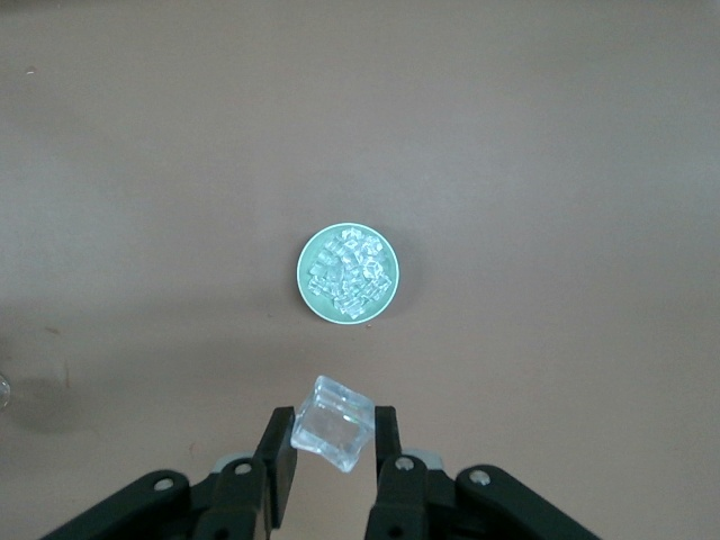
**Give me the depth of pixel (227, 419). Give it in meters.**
Approximately 0.637m

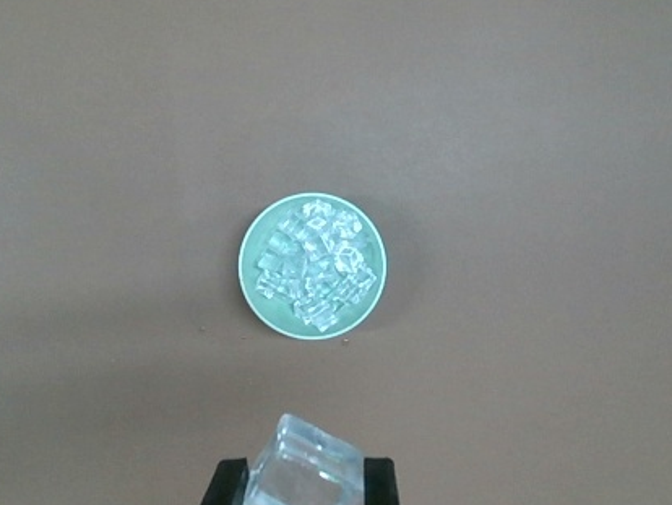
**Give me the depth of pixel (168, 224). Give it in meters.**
Approximately 0.619m

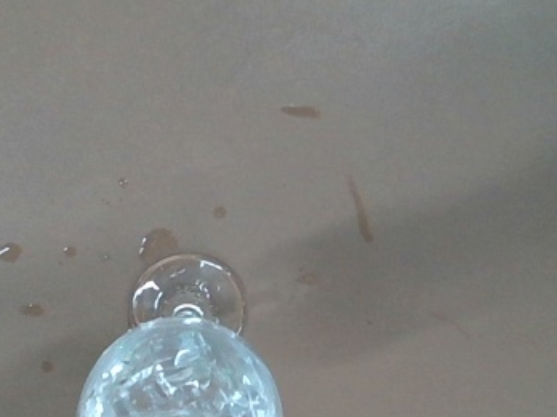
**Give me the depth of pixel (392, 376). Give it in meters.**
Approximately 0.388m

